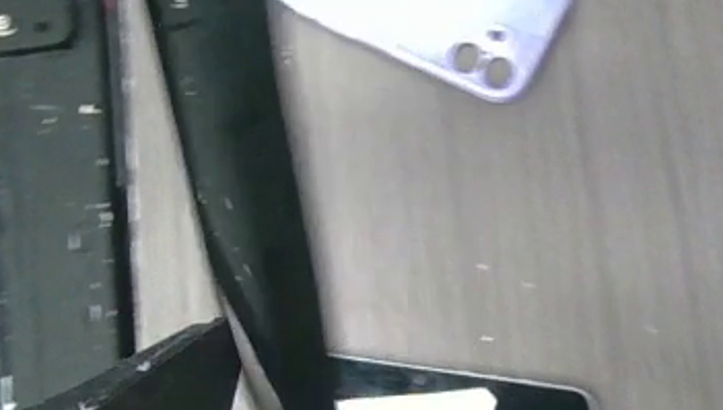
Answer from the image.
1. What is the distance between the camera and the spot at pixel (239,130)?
13.1 cm.
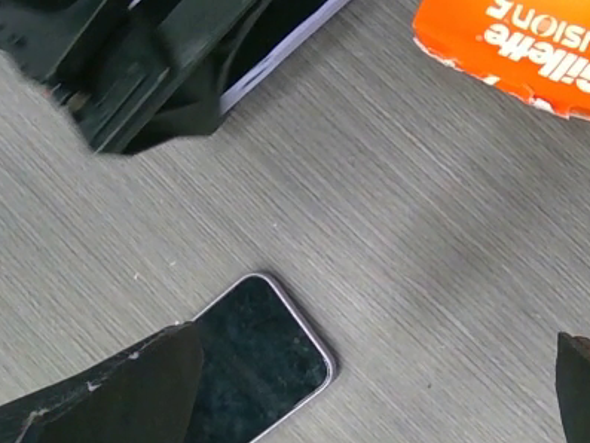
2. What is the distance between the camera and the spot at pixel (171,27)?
25.2 cm.
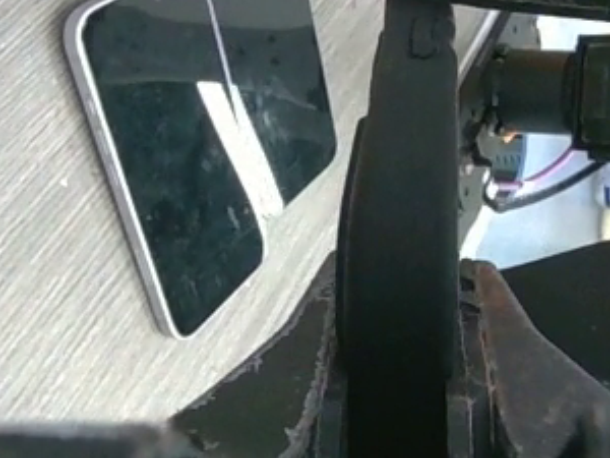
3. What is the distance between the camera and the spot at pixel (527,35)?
68.6 cm.
